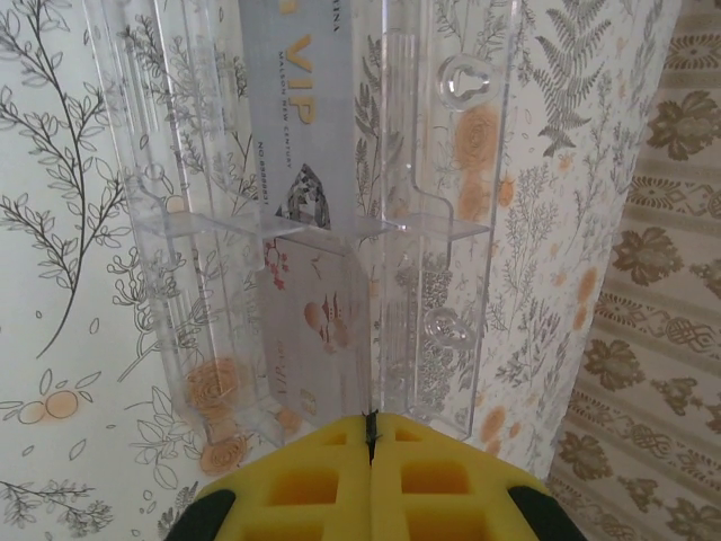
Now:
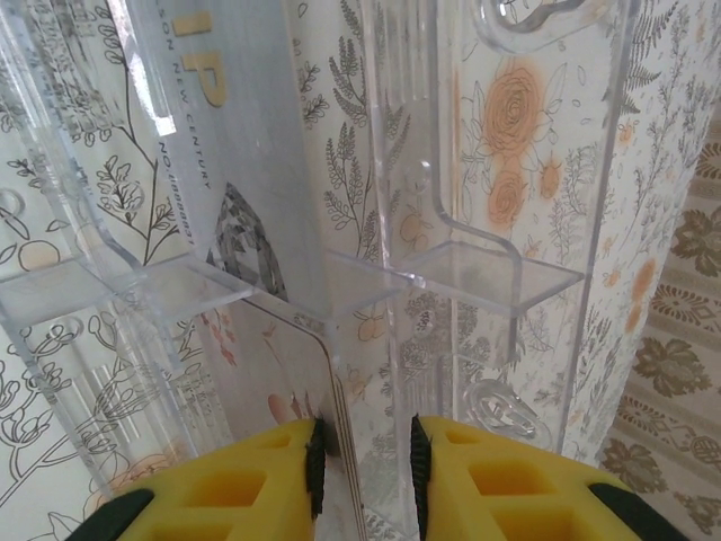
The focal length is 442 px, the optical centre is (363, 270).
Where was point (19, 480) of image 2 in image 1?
[140, 357]
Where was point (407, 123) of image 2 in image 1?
[401, 141]
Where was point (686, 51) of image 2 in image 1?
[611, 103]
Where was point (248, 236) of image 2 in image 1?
[311, 193]
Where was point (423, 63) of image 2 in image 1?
[413, 102]
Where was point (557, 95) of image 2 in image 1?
[510, 129]
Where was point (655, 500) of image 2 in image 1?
[601, 485]
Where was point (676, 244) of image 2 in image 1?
[616, 258]
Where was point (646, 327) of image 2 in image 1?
[592, 329]
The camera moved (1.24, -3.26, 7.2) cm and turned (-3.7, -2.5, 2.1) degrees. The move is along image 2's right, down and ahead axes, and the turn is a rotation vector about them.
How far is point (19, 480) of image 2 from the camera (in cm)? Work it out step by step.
In image 1: (140, 357)
Lens distortion: small
Corrected for the turn = (140, 357) rotated by (3.7, 2.5, -2.1) degrees = (169, 334)
Parallax in x = 169 - 19 = 150 px
Pixels from centre = 169 - 363 = -194 px
Depth = (focal length * move right - pixels from centre * move ahead) / parallax = (442 * 1.24 - (-194) * 7.2) / 150 = (548.08 - (-1396.8)) / 150 = 1944.88 / 150 = 13.0 cm
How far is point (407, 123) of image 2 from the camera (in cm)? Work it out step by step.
In image 1: (401, 141)
Lens distortion: small
Corrected for the turn = (401, 141) rotated by (3.7, 2.5, -2.1) degrees = (416, 107)
Parallax in y = 107 - 123 = -16 px
Pixels from centre = 107 - 270 = -163 px
Depth = (focal length * move down - pixels from centre * move ahead) / parallax = (442 * (-3.26) - (-163) * 7.2) / (-16) = (-1440.92 - (-1173.6)) / (-16) = -267.32 / (-16) = 16.7 cm
